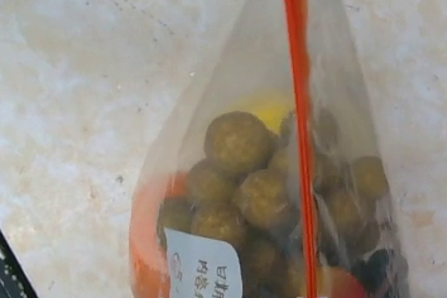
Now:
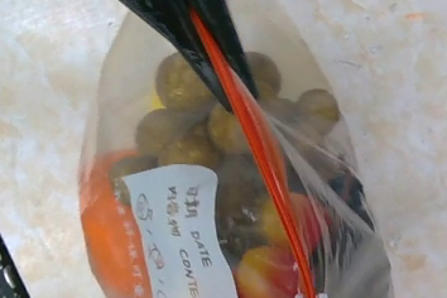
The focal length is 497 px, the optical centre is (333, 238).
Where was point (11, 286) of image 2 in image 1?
[2, 257]
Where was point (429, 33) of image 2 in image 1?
out of view
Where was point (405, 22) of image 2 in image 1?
out of view
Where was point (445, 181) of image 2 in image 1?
out of view
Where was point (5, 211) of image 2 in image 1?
out of view
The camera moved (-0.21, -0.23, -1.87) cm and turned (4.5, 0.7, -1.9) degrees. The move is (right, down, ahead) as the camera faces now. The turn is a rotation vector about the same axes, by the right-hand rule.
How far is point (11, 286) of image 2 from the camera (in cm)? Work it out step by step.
Match in image 1: (2, 257)
Lens distortion: too large to triangulate
Estimated depth ~ 34.7 cm
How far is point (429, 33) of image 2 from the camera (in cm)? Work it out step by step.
Match in image 1: out of view, so can't triangulate
Estimated depth ~ 40.4 cm
